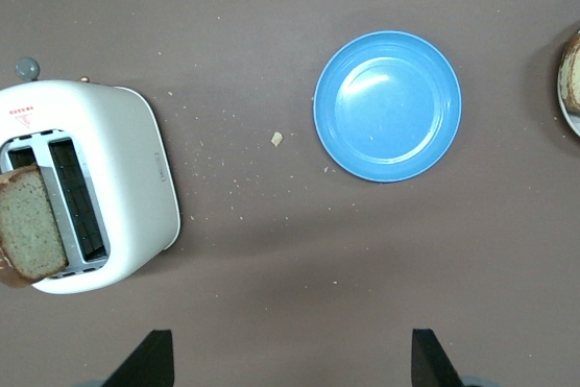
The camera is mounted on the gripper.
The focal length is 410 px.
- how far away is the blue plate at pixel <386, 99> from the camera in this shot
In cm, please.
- 55.2 cm.
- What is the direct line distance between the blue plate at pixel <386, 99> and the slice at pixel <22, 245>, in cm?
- 44.3 cm.
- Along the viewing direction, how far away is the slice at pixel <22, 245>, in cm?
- 36.7 cm.
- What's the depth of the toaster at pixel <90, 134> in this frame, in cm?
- 40.1 cm.
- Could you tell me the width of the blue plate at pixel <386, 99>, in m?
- 0.197 m.
